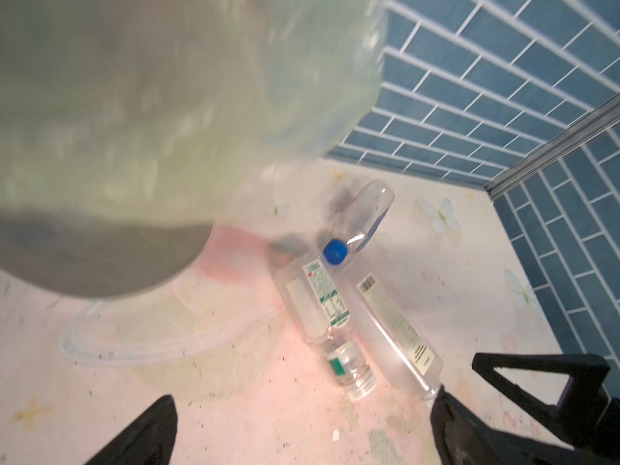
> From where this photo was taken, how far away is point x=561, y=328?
59.3 centimetres
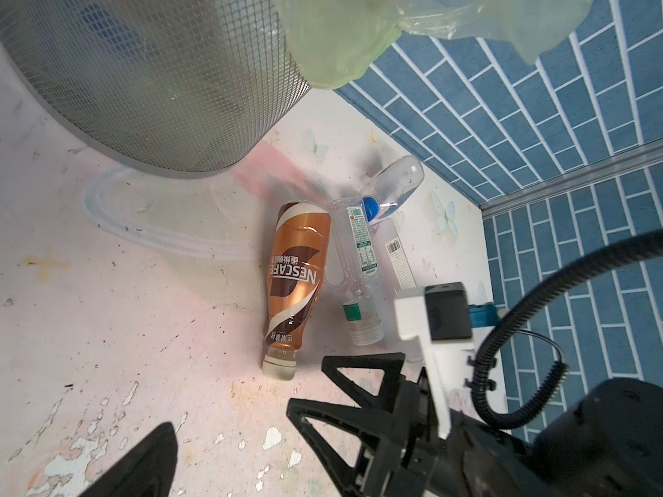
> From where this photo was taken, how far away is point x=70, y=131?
21.5 centimetres
